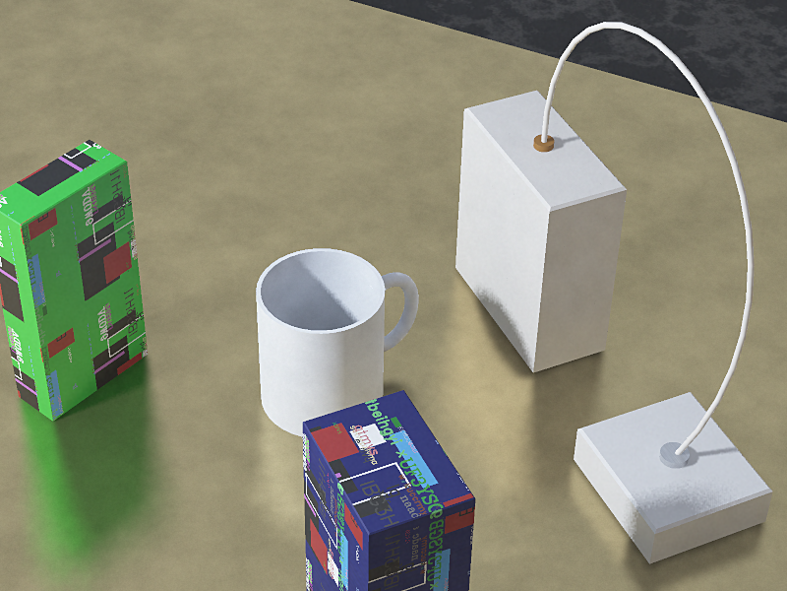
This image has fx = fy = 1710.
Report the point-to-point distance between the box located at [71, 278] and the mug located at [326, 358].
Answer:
approximately 17.9 cm
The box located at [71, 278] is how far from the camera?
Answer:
approximately 114.5 cm
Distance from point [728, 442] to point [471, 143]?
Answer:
approximately 28.2 cm
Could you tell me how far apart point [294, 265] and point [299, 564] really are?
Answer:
approximately 21.3 cm
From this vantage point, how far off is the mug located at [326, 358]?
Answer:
approximately 114.2 cm
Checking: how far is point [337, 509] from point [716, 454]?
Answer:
approximately 31.5 cm
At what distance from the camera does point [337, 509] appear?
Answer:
approximately 94.7 cm
